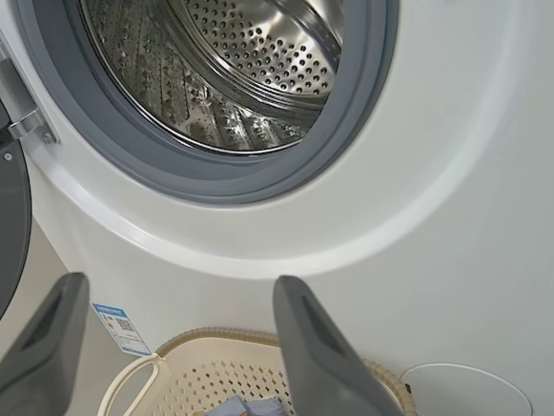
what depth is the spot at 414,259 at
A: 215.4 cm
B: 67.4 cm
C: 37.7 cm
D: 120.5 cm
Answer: C
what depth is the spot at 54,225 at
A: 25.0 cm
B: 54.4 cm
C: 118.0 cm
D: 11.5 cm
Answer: B
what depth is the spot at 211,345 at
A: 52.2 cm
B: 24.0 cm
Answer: A
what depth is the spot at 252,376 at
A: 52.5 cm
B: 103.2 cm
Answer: A
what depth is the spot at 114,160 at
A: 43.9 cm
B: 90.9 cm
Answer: A
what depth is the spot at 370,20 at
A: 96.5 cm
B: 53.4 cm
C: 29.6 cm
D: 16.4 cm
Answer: C
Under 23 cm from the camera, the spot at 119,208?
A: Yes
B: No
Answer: B
